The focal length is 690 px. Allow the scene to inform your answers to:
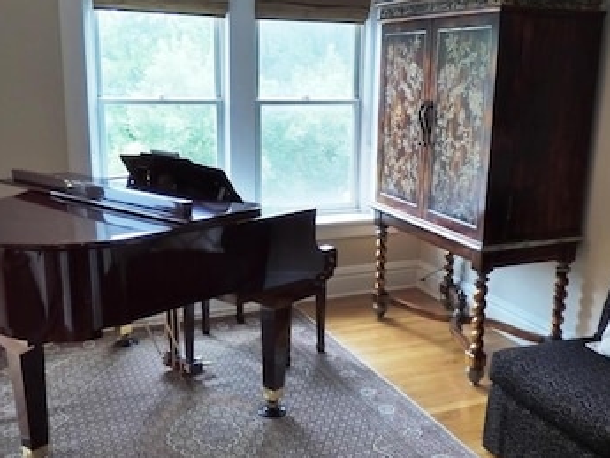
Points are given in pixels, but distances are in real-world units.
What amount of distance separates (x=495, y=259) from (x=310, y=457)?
128 cm

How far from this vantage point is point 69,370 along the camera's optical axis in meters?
3.48

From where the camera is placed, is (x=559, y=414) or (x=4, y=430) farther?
(x=4, y=430)

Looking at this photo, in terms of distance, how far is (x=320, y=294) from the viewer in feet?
11.6

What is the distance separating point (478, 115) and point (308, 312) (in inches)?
69.0

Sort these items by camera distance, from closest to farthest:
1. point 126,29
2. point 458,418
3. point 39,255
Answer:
point 39,255 < point 458,418 < point 126,29

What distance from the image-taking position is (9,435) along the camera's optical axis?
2.88 metres

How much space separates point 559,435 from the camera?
246 cm

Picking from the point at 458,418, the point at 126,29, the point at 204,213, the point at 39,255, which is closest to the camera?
the point at 39,255

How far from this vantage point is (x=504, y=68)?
3.09 m

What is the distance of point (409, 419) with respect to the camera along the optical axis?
306 cm

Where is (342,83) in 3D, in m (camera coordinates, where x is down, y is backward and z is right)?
(-0.94, -4.54, 0.24)

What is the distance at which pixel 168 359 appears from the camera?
351cm

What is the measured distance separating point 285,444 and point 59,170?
2.03 metres

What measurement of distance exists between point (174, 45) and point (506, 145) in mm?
2037

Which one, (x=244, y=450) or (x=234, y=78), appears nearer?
(x=244, y=450)

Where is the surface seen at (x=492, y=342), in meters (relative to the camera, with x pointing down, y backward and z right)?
(0.66, -3.99, 1.09)

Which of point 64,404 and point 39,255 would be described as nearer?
point 39,255

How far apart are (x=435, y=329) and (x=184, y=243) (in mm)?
2198

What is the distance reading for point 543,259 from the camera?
3395 mm

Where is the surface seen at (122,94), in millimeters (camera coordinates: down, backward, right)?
(-767, -4037, -1040)

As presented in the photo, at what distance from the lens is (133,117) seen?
4.07 m

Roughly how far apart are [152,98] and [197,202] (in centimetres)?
155
